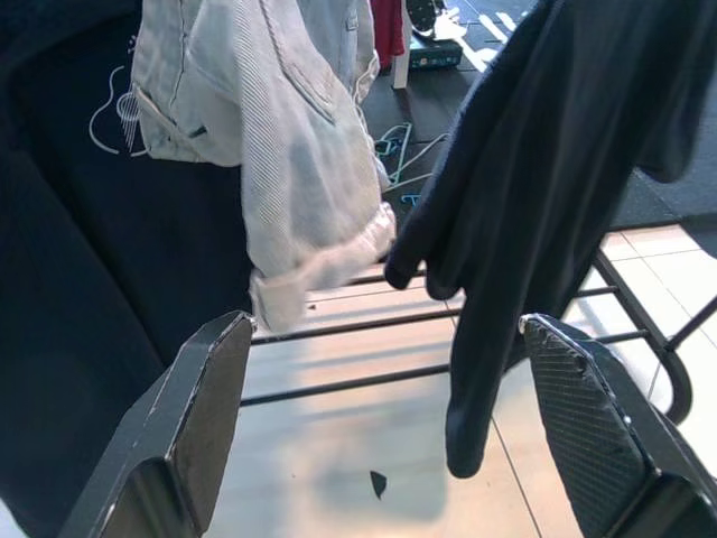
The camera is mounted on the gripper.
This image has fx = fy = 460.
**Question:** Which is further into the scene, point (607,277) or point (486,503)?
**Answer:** point (607,277)

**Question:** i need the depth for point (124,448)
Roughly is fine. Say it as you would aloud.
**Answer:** seven centimetres

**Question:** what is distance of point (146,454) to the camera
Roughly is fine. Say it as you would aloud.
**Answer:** six centimetres

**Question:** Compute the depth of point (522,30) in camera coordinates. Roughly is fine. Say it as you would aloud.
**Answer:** thirty centimetres

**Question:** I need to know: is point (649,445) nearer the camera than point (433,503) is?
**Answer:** yes

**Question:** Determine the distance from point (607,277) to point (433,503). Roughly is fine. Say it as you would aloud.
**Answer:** fifty-four centimetres

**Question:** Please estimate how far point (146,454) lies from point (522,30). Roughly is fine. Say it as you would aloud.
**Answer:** thirty-three centimetres

